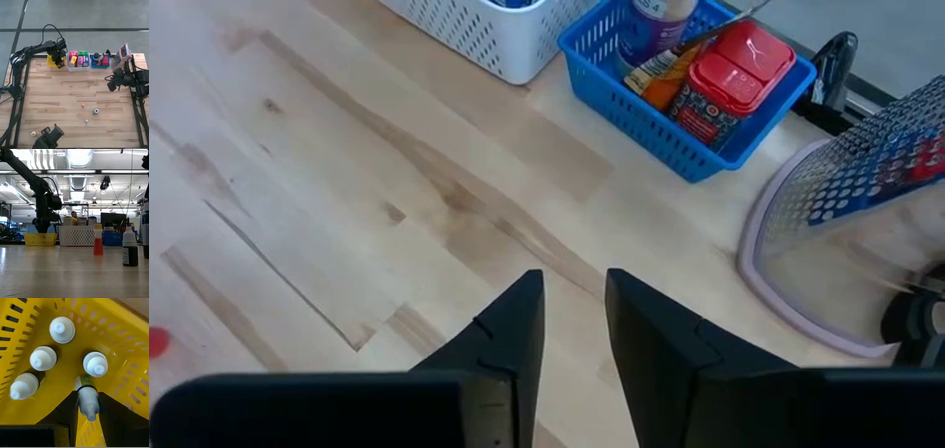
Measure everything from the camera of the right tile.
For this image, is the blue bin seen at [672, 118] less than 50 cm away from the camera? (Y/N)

Y

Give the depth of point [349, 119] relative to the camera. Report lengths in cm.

32.3 cm

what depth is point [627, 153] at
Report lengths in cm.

31.8 cm

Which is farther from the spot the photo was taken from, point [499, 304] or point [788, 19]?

Point [788, 19]

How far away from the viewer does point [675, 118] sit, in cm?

27.9 cm

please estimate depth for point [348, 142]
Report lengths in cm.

31.6 cm

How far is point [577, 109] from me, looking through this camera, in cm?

33.2 cm

